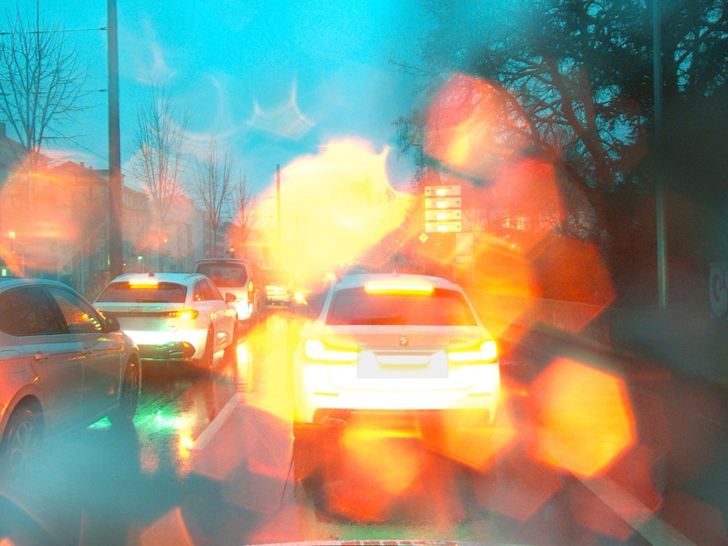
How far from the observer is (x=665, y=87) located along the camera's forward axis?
1228 cm

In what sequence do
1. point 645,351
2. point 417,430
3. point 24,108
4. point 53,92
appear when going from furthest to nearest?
point 53,92 → point 24,108 → point 645,351 → point 417,430

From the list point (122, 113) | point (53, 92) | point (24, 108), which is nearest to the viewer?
point (24, 108)

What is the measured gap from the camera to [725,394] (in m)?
9.11

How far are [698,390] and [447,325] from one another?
537 cm

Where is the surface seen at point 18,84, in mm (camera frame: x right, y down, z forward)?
(-6277, -3264, 13303)

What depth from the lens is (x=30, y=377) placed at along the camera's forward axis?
483cm

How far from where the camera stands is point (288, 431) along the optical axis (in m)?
5.74

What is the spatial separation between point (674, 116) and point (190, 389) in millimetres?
10154

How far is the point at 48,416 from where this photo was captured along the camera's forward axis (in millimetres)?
4994

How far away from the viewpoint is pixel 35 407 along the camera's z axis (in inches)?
191

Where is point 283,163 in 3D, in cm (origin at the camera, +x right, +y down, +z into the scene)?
(-666, -866, 6076)

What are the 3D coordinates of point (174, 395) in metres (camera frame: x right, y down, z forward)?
(-2.69, 1.65, 10.40)

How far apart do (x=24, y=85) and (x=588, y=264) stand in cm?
1336

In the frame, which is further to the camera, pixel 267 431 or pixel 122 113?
pixel 122 113

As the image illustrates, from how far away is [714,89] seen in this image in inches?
494

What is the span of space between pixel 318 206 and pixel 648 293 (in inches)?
441

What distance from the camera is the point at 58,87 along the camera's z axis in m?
14.5

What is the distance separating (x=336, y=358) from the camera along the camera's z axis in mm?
5864

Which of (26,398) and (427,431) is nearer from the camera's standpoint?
(26,398)

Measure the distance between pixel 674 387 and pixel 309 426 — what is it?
22.6ft

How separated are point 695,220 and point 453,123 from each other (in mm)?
18197
